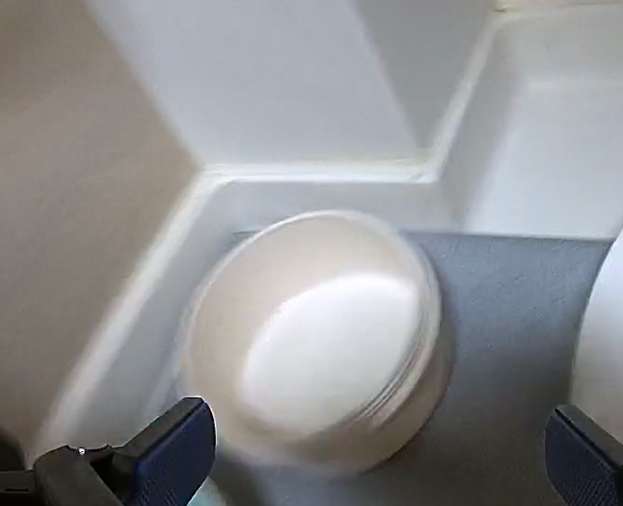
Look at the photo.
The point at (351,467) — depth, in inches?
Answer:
11.0 in.
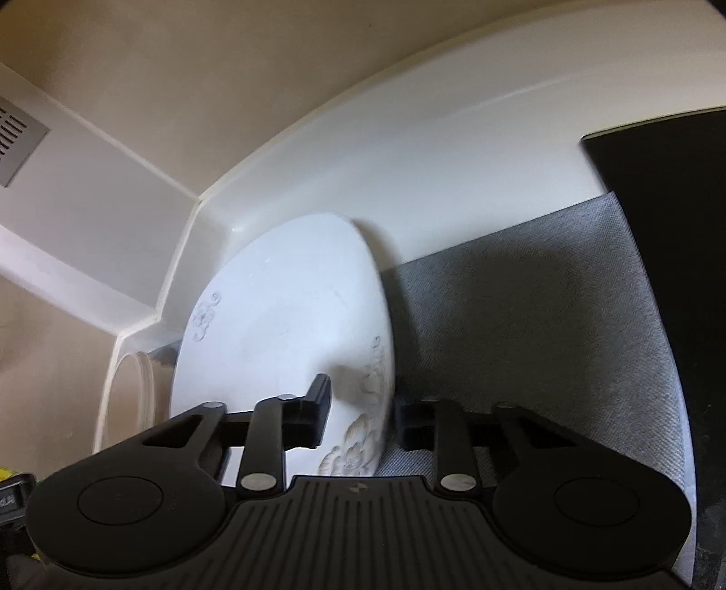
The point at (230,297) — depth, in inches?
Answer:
8.7 in.
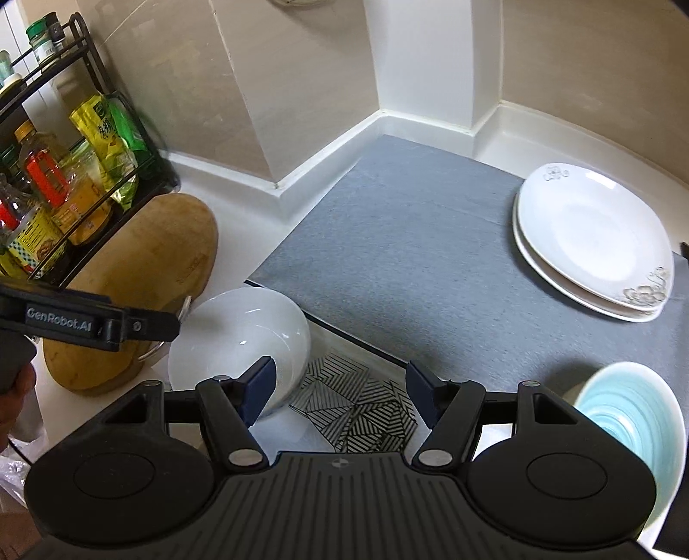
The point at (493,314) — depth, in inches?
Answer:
10.3 in.
